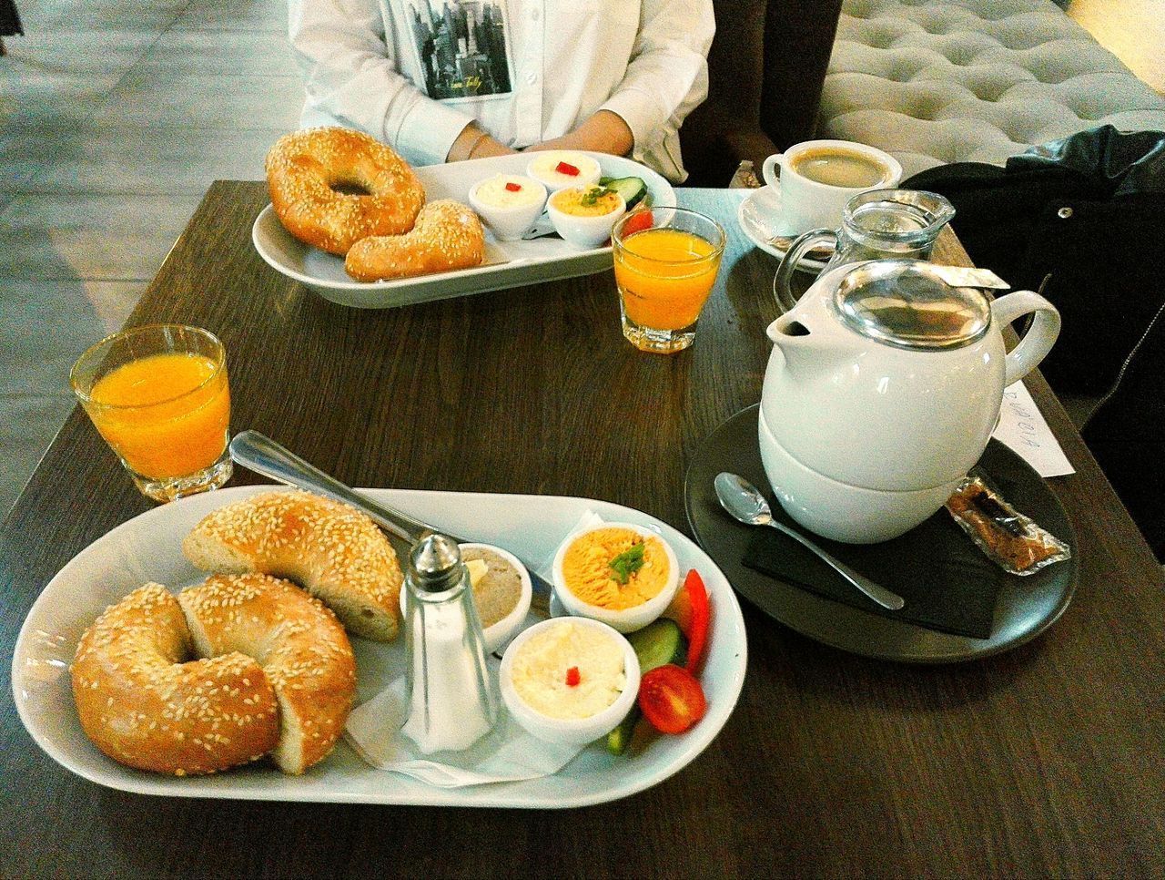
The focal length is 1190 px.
Range to the white teapot seen at <888, 393>?
1) 58.6 centimeters 2) 6.9 centimeters 3) 28.8 centimeters 4) 14.1 centimeters
Answer: 1
Tell me the distance from the viewpoint to the white ceramic dish seen at <373, 661>.
1) 33.7 centimeters 2) 10.3 centimeters 3) 18.7 centimeters 4) 61.0 centimeters
Answer: 4
How far away does the round plate under teapot seen at <856, 622> sit from the point where this was shot?
1) 14.9 centimeters 2) 23.8 centimeters 3) 61.3 centimeters 4) 38.2 centimeters
Answer: 3
How far away from the viewer does the butter knife sit?
1) 142.3 centimeters 2) 66.3 centimeters
Answer: 2
Is the point at <392, 457> further away from the camera than the paper napkin seen at <470, 762>?
1) No 2) Yes
Answer: 2
Which is more close to camera, the point at <409, 285> or the point at <926, 344>?
1) the point at <926, 344> 2) the point at <409, 285>
Answer: 1
From this vantage point, how far off is the bagel with sesame seeds seen at <215, 678>?
1) 28.3 centimeters 2) 54.7 centimeters 3) 14.6 centimeters
Answer: 2
